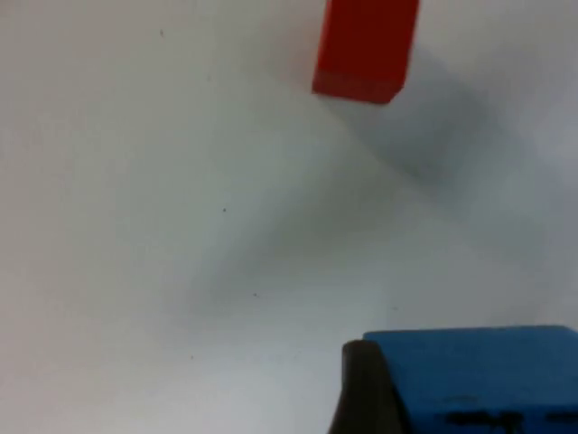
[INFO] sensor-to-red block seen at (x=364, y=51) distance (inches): 6.7
